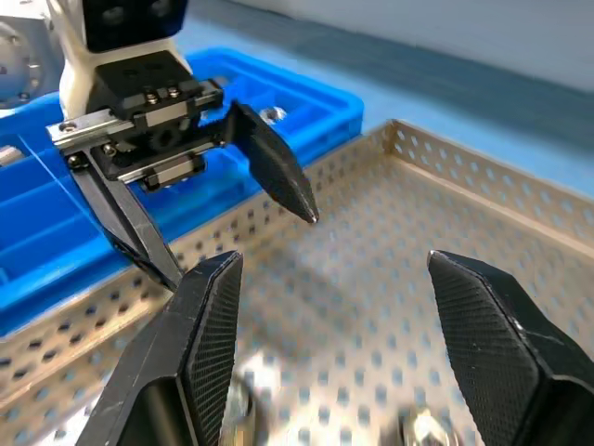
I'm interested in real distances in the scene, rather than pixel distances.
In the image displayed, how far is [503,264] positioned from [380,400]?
0.14 meters

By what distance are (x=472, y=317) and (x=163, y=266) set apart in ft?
0.35

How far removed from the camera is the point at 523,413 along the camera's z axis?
61mm

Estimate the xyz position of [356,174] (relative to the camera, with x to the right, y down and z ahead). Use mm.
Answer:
(62, -46, 341)

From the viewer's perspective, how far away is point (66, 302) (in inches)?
7.63

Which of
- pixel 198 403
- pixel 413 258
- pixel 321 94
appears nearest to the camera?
pixel 198 403

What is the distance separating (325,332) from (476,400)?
0.499 feet

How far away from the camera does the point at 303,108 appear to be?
1.185 feet

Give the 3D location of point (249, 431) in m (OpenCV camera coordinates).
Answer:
(-0.020, 0.100, 0.174)

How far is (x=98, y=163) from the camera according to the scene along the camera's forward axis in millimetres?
151

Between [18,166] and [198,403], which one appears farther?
[18,166]

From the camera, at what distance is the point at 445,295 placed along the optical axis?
9.5 cm

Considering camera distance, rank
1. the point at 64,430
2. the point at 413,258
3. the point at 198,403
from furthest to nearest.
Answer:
the point at 413,258
the point at 64,430
the point at 198,403

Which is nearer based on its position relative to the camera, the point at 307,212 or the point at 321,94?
the point at 307,212

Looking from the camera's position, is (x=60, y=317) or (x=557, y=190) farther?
(x=557, y=190)

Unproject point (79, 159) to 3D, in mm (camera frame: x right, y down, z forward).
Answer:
(-89, -27, 152)

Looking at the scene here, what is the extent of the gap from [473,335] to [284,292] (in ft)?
0.58

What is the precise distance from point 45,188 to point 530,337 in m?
0.32

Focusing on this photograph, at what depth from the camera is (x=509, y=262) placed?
0.26 m

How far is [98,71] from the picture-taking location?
6.09 inches

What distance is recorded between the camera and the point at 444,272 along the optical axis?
0.312 ft

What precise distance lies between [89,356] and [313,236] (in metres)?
0.17

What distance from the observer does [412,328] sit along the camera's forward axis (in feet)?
0.74
